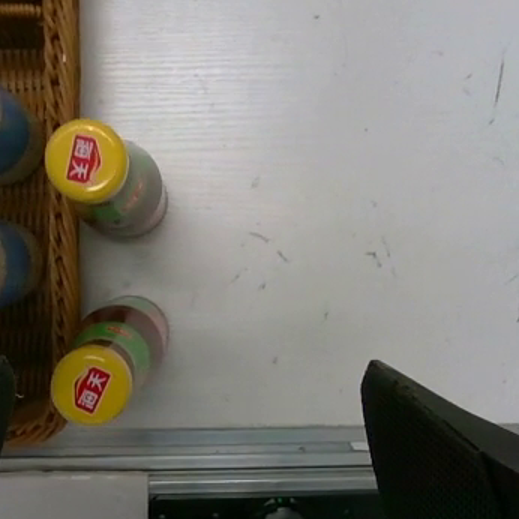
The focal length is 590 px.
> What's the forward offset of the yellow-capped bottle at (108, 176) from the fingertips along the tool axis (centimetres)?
10.8 cm
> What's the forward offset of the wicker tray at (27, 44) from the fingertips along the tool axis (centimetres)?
30.8 cm
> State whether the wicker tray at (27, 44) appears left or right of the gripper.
left
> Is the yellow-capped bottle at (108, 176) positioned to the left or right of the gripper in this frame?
left
